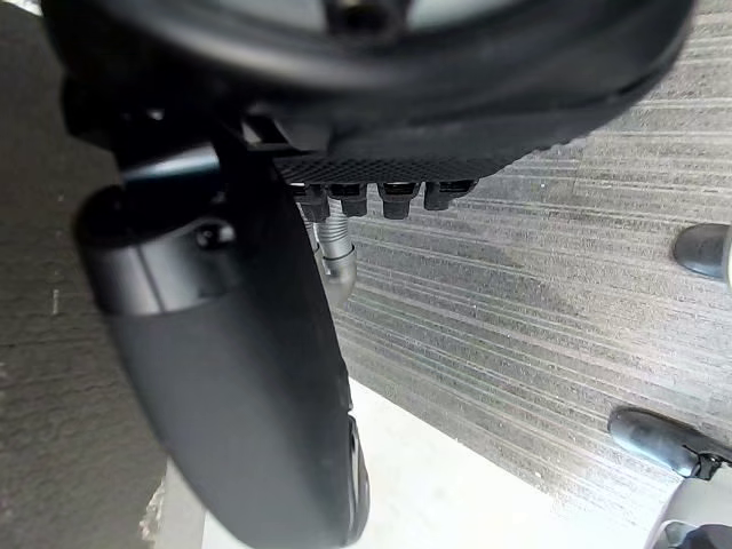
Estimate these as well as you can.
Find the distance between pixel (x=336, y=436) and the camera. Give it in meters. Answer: 0.064 m
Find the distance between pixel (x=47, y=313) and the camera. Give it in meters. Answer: 0.105 m
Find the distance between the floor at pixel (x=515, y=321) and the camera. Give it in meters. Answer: 0.660 m
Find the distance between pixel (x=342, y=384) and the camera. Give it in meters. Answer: 0.069 m
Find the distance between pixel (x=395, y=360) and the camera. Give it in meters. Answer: 0.834 m
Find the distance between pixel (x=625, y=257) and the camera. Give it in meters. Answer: 0.550 m
